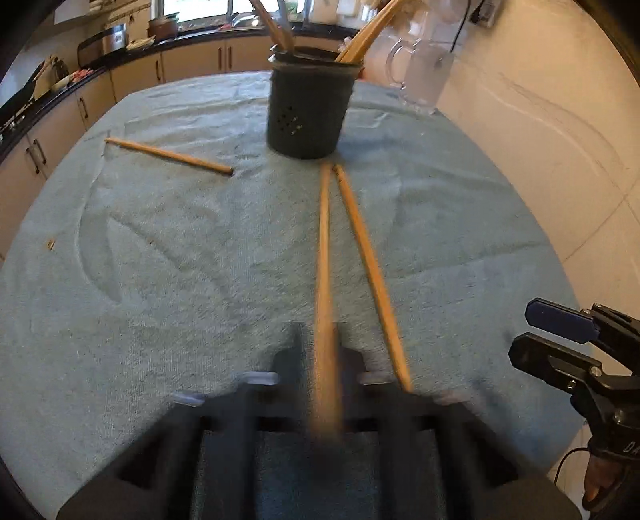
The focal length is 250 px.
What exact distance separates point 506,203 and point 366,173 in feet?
0.691

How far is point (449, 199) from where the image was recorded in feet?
0.734

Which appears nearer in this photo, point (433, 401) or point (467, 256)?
point (433, 401)

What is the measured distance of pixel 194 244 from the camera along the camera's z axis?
0.150m

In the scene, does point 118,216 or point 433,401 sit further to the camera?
point 118,216

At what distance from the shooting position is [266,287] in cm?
14.2

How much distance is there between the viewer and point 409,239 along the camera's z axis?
18.1 cm

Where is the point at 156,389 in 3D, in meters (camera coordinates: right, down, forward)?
(-0.086, 0.065, 0.098)

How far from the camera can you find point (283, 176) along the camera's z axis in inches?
7.83

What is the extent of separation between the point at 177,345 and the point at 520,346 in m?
0.181

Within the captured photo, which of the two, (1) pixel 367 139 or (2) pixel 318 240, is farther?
(1) pixel 367 139

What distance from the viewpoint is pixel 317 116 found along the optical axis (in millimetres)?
182

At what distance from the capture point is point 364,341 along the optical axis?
0.435ft

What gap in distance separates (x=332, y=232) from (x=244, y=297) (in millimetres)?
76

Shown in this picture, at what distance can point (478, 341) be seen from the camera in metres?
0.141

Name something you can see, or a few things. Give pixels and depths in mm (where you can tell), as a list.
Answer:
- table [159,280]: 132 mm
- dark utensil holder [305,116]: 180 mm
- clear glass jug [420,76]

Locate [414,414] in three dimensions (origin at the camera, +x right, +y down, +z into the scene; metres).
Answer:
(0.029, 0.044, 0.060)

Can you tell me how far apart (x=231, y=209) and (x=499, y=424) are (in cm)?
24.8
